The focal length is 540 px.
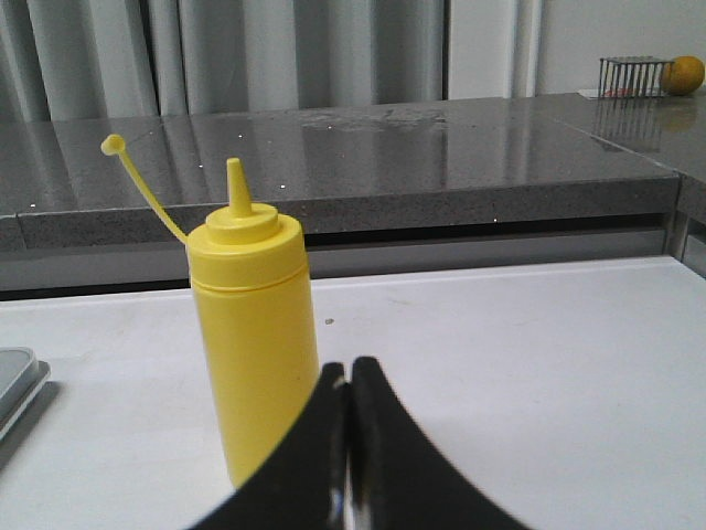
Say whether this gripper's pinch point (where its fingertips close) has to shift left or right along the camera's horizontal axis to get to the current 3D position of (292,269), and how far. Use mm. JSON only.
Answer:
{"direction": "left", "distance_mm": 32}

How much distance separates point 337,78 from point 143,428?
0.93m

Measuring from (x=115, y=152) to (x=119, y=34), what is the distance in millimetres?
888

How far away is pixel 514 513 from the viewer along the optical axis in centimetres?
31.3

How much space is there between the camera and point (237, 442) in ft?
1.03

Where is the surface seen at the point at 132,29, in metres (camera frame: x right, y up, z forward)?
(-0.419, 0.431, 1.060)

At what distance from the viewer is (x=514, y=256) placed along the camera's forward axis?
0.61 m

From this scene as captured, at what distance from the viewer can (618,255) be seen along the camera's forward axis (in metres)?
0.61

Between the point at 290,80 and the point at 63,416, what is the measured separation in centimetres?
86.9

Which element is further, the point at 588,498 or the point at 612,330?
the point at 612,330

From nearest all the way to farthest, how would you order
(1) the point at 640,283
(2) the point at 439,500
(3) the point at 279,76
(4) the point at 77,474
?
(2) the point at 439,500 → (4) the point at 77,474 → (1) the point at 640,283 → (3) the point at 279,76

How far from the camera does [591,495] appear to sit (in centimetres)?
32.1

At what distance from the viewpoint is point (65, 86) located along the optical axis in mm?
1109

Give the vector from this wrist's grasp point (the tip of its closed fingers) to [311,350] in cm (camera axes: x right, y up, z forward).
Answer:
(-2.4, -2.4, 19.2)

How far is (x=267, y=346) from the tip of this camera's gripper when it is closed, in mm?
175

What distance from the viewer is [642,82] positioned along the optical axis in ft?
3.46

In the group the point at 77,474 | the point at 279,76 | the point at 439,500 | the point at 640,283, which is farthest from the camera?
the point at 279,76

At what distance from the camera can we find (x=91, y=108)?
115.5cm

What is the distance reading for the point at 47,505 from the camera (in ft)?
1.10

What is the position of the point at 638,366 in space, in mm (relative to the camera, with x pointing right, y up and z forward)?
(227, -89, 431)

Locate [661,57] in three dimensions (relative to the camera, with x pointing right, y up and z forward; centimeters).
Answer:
(64.0, 39.9, 112.5)

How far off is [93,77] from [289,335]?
106.2cm

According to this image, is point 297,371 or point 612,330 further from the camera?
point 612,330

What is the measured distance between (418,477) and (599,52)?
4.071 feet

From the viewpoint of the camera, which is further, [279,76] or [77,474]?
[279,76]

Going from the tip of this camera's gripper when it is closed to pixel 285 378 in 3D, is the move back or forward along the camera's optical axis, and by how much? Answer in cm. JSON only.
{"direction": "forward", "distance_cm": 18.0}

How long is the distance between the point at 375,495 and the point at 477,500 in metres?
0.01
